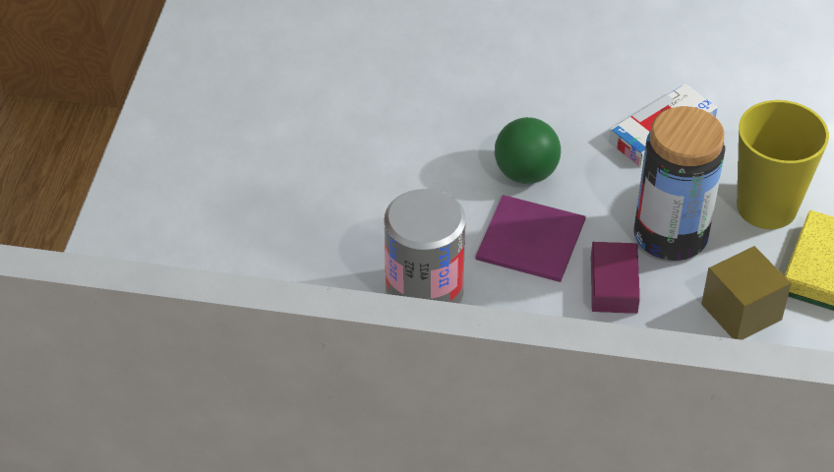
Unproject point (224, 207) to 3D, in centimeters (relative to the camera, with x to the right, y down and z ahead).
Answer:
(-19.2, -2.8, 170.6)

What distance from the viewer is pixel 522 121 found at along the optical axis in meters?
1.70

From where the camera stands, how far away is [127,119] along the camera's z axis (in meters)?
1.79

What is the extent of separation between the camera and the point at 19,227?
285.7 cm

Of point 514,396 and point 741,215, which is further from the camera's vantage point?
point 741,215

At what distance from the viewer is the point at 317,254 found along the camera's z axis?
166.5 cm

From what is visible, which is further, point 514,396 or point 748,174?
point 748,174

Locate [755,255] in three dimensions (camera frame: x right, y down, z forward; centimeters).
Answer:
(31.5, 1.8, 159.2)

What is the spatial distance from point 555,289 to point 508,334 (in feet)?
2.63

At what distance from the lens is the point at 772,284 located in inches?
61.73

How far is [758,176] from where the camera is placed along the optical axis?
5.341ft

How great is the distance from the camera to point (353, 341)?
85.5cm

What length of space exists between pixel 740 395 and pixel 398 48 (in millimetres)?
1080

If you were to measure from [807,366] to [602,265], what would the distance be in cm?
79.9

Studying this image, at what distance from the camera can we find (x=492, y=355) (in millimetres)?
844

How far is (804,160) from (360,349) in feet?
2.78
